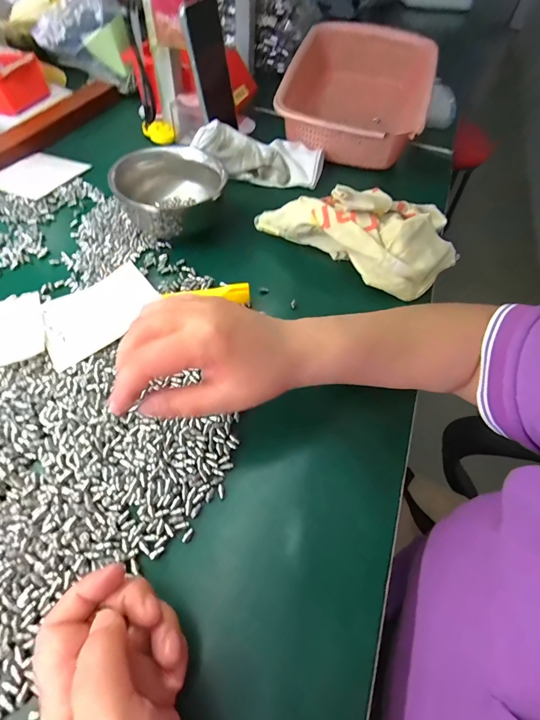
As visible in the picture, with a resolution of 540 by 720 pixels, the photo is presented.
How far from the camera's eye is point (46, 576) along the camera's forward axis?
0.727 feet

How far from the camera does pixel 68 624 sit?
177mm

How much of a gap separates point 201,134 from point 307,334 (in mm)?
407

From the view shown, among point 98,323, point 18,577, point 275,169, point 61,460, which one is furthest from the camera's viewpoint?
point 275,169

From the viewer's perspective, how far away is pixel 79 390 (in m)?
0.293

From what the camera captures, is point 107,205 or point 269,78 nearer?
point 107,205

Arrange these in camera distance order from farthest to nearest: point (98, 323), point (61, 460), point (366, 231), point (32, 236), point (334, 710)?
1. point (32, 236)
2. point (366, 231)
3. point (98, 323)
4. point (61, 460)
5. point (334, 710)

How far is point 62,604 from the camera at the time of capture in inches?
7.13

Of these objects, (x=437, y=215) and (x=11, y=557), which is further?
(x=437, y=215)

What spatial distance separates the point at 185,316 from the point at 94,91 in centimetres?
62.9

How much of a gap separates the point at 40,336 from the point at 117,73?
55.2cm

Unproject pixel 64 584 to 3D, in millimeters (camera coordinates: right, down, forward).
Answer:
(-129, 141, 219)

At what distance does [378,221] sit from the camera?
0.372 metres

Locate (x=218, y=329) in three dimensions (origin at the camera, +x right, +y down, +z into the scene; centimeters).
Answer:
(-3.0, -1.8, 20.4)

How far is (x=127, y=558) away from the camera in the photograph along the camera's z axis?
0.233m

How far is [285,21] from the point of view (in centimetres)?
65.2

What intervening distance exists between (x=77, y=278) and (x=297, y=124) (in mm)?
375

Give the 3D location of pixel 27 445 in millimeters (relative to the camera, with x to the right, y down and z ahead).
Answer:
(-187, 66, 270)

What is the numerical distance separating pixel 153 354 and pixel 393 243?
284 mm

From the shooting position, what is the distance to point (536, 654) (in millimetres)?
187

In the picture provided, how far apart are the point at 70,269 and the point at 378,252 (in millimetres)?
333

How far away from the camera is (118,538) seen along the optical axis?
24.0cm

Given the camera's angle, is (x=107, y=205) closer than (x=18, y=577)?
No
